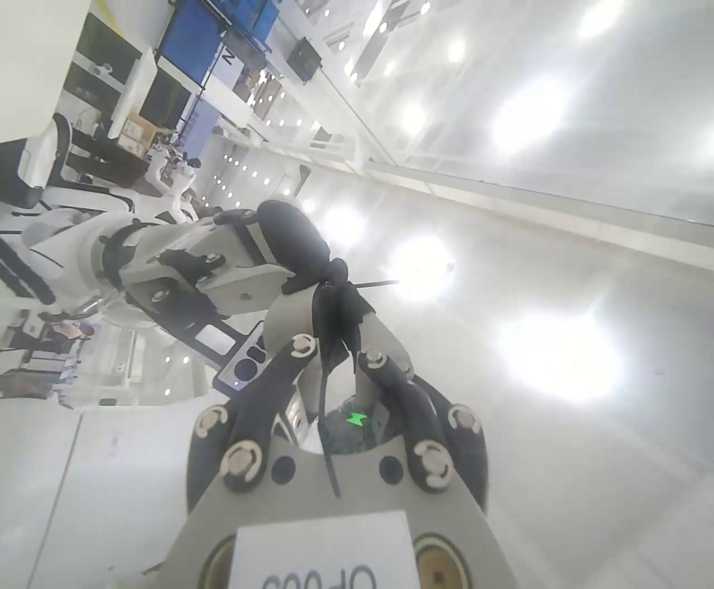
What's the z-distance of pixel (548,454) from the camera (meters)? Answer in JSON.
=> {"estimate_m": 2.61}
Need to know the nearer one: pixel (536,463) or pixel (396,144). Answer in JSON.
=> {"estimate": "pixel (536,463)"}
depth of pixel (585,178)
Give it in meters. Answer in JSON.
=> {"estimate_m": 2.72}
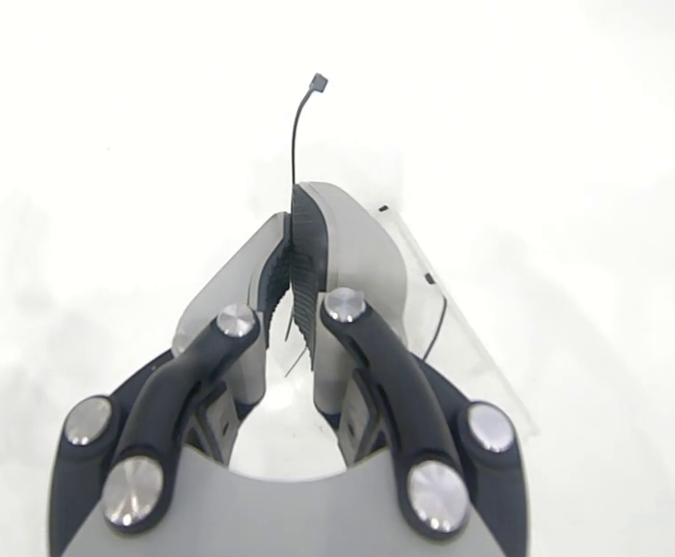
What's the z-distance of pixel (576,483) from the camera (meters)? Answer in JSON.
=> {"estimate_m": 0.20}
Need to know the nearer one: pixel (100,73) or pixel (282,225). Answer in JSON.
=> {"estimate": "pixel (282,225)"}
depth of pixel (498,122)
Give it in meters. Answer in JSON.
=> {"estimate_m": 0.16}
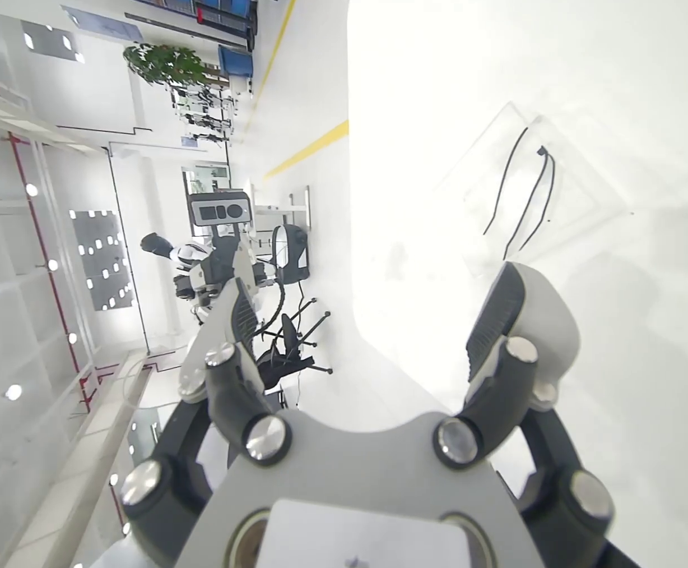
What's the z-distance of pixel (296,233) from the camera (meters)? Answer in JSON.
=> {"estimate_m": 2.92}
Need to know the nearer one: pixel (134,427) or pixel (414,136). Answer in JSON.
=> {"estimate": "pixel (414,136)"}
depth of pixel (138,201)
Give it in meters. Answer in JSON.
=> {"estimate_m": 5.68}
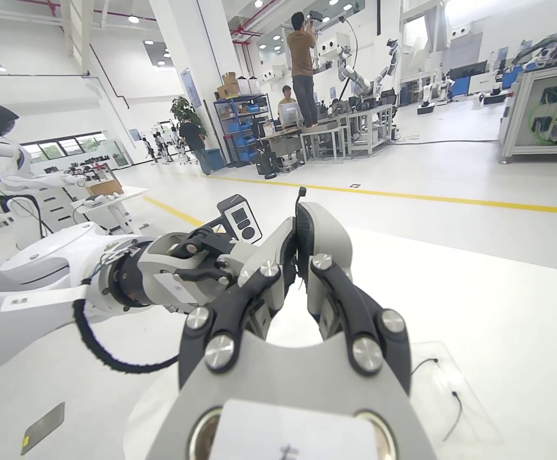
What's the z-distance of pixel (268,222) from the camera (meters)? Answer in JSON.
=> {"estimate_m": 2.21}
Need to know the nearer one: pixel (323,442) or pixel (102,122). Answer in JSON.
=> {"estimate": "pixel (323,442)"}
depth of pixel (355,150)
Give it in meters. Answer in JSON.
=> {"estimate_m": 4.04}
